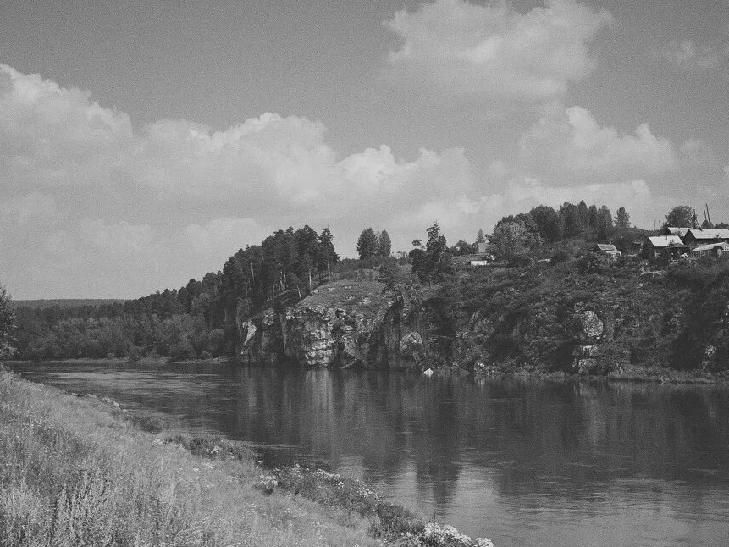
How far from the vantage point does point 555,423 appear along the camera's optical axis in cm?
4913

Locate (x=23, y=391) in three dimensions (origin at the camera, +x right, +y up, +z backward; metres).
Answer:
(-12.48, -4.33, -23.79)

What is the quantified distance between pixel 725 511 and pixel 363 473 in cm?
1539

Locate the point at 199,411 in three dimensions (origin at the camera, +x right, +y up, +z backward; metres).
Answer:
(-14.21, -11.85, -56.42)

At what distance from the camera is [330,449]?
39.3 meters

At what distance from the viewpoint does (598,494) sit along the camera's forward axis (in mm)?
28706

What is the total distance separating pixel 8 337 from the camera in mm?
57955

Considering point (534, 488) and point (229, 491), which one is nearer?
point (229, 491)

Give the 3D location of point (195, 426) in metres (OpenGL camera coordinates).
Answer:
(-11.94, -10.78, -46.18)

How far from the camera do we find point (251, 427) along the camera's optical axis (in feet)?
156

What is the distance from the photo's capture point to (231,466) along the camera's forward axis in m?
28.3

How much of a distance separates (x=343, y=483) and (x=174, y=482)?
16156mm

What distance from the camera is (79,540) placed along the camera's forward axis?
23.8ft

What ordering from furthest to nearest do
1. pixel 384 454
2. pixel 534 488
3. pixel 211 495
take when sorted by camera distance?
1. pixel 384 454
2. pixel 534 488
3. pixel 211 495

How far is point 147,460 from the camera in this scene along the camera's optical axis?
1705 centimetres

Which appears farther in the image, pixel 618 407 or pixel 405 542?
pixel 618 407

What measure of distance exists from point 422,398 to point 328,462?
34.2 metres

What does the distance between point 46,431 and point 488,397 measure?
57.5m

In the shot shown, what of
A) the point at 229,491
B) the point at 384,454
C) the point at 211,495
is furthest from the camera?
the point at 384,454

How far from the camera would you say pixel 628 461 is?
35865 mm

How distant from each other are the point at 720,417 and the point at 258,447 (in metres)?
34.4

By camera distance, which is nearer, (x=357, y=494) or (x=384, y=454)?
(x=357, y=494)

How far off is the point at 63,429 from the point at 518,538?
15108 mm
